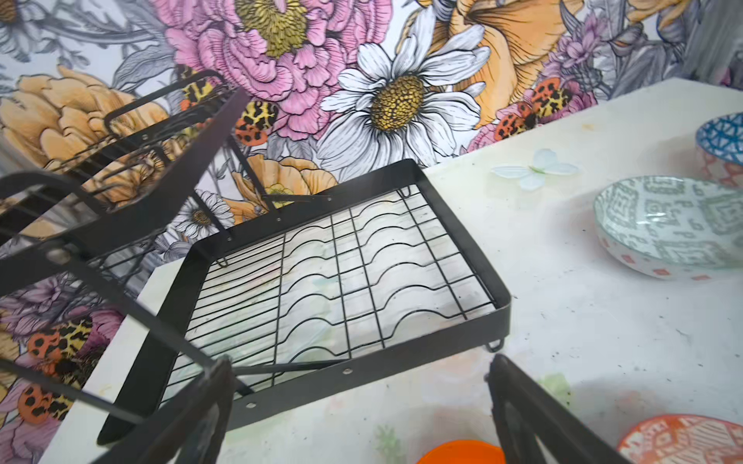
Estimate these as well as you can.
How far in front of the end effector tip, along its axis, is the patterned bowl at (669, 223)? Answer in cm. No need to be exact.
Close to 19 cm.
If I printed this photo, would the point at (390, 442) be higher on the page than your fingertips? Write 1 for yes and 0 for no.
0.
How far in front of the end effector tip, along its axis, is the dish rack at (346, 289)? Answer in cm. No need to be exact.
Close to 21 cm.
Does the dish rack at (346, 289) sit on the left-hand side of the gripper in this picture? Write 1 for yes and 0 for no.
1
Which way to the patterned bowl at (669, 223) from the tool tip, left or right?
Confirmed: right.
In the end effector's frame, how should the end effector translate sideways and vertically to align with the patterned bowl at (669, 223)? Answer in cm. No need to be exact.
Move the gripper 33 cm to the right and 4 cm down.
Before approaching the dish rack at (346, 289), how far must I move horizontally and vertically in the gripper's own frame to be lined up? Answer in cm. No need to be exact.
The alignment correction needed for the dish rack at (346, 289) in the gripper's own frame is 2 cm to the left and 14 cm down.
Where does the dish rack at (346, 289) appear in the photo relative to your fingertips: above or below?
In the photo, the dish rack at (346, 289) is above the fingertips.
